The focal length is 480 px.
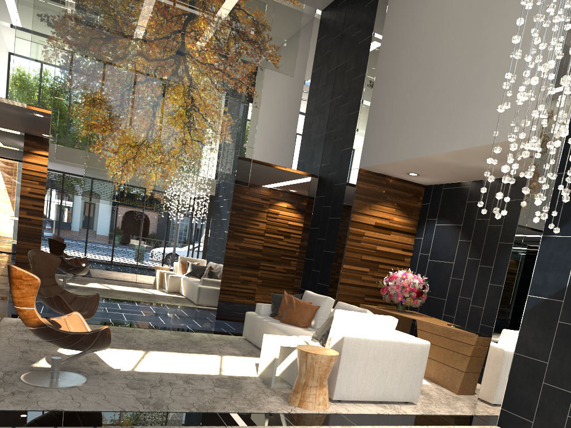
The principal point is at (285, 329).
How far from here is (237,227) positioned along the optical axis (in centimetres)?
1126

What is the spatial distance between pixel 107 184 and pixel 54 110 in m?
1.05

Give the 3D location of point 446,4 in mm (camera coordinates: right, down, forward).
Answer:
(1973, -3986, 5898)

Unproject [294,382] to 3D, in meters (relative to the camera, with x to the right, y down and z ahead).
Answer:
(0.09, 0.53, 4.78)

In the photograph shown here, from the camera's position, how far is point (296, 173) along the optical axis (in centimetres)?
883

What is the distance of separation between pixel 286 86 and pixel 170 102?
2.39m

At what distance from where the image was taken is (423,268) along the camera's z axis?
7.83m

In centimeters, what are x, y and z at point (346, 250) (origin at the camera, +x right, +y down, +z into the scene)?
(97, -125, 763)

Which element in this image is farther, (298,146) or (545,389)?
(298,146)

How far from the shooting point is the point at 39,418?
3.19 meters

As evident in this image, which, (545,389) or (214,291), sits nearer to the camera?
(545,389)

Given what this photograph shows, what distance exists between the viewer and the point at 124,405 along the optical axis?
3.64 metres

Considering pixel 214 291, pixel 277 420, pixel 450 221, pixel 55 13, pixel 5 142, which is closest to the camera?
pixel 277 420

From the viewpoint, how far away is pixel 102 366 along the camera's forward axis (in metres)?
4.55

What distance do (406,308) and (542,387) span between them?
3941 millimetres

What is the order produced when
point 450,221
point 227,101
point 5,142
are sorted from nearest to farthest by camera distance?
point 227,101, point 450,221, point 5,142

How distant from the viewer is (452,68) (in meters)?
5.70

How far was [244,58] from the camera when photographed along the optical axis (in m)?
6.86

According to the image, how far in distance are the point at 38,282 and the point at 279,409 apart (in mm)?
2121

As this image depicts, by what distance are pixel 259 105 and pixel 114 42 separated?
6.74 ft

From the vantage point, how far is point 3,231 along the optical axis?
14729mm

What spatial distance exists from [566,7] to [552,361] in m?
2.69

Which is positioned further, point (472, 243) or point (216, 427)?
point (472, 243)
